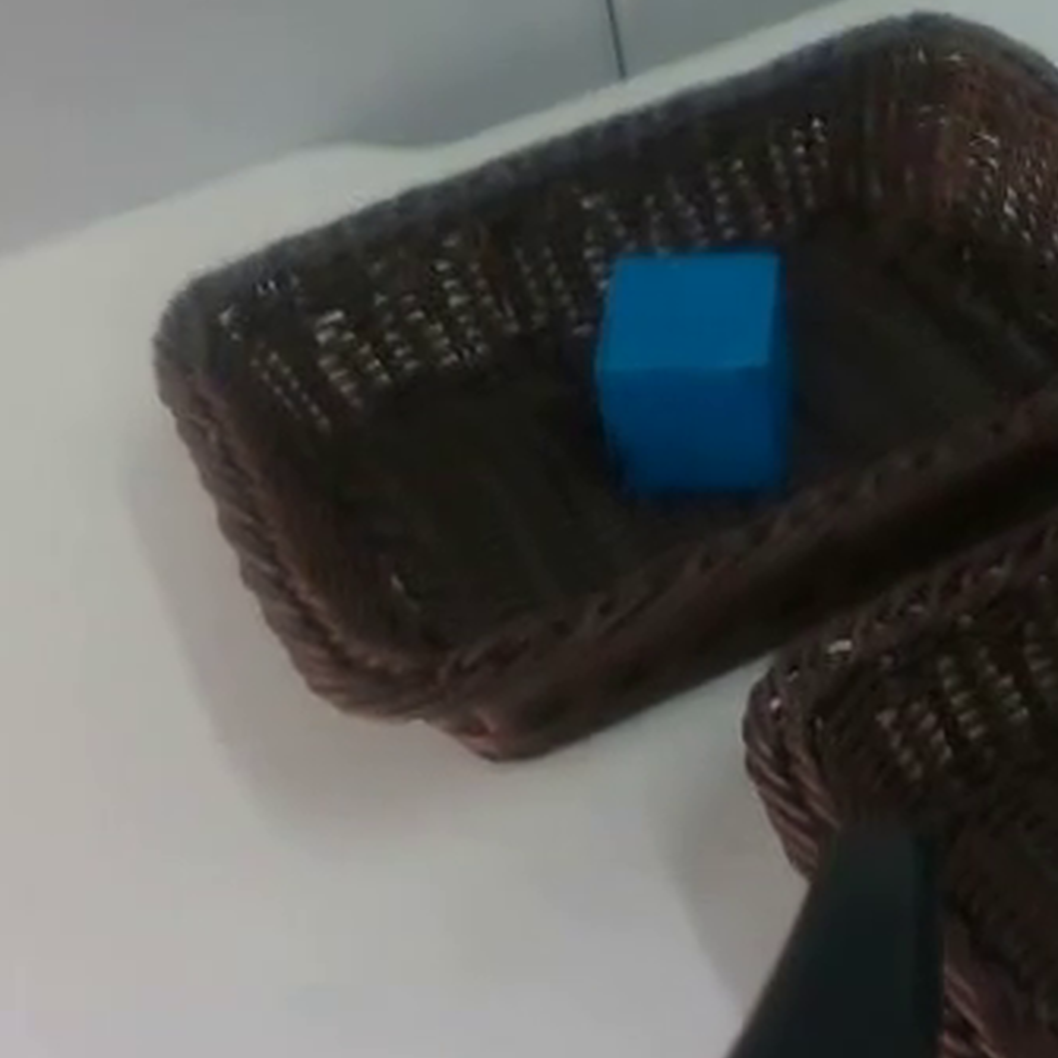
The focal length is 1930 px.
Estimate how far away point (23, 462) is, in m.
0.633
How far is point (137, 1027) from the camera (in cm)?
48.2
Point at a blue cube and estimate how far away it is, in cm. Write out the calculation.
Pixel: (690, 345)
Opposite edges: (693, 254), (693, 491)
Span in pixels = 491 - 254 = 237 px
Real span ≈ 7.0 cm
Depth = focal length * real span / span in pixels = 1930 * 7.0 / 237 = 57.0 cm
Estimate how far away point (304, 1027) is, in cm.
47.9
